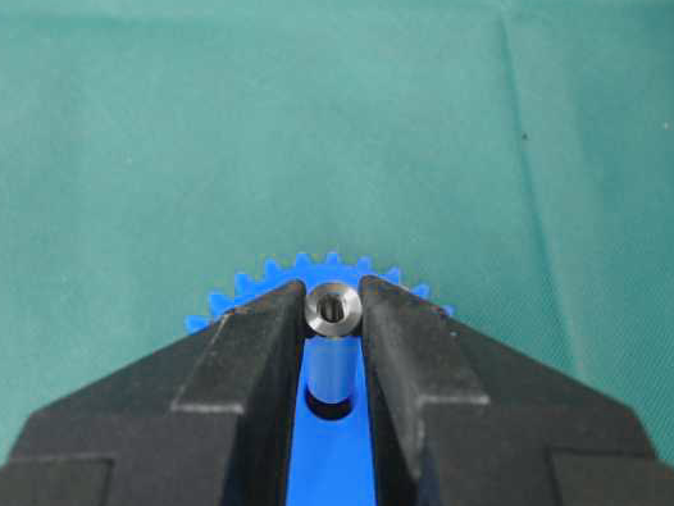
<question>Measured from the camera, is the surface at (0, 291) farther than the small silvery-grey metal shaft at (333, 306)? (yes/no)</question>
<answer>yes</answer>
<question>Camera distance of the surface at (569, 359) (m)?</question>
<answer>around 0.237 metres</answer>
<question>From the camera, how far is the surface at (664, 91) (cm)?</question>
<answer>around 27.4 centimetres</answer>
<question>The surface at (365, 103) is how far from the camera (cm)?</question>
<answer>around 26.7 centimetres</answer>
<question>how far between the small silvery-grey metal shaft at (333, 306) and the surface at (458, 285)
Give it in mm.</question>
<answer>around 90 millimetres</answer>
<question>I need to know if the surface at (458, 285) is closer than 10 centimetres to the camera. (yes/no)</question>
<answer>no</answer>
